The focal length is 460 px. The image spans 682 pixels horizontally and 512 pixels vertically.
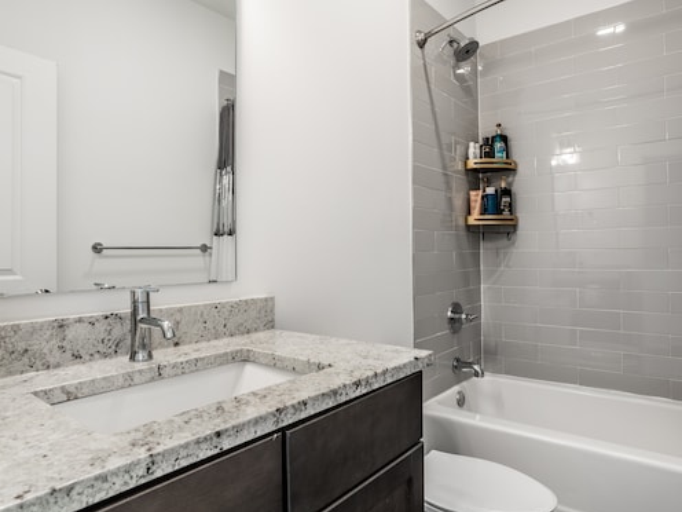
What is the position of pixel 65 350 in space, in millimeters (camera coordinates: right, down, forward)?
(-594, 203, 1040)

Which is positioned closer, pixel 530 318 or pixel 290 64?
pixel 290 64

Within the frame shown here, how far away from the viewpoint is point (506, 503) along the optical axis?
136 centimetres

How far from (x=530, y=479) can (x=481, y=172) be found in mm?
1590

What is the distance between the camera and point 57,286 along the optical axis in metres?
1.06

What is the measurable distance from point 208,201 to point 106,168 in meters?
0.28

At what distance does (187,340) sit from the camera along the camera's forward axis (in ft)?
4.07

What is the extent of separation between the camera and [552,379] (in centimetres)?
235

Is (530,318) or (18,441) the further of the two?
(530,318)

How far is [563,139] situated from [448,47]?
76cm

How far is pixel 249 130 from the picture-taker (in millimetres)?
1457

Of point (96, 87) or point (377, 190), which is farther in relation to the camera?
point (377, 190)

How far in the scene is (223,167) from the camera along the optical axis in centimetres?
139

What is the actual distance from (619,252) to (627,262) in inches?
2.3

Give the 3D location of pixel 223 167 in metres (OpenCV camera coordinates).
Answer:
(-0.35, -0.27, 1.39)

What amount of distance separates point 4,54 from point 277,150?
0.72 metres

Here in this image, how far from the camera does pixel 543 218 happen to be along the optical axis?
2369 millimetres

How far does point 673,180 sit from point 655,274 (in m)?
0.44

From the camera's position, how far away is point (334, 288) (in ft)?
5.45

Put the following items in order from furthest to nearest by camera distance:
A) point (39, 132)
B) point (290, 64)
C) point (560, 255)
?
point (560, 255) → point (290, 64) → point (39, 132)

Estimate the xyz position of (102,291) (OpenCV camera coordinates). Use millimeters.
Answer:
(-570, 83, 1144)

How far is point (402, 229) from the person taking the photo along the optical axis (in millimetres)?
1951

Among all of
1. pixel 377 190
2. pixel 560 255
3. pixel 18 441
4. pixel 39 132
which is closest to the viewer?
pixel 18 441
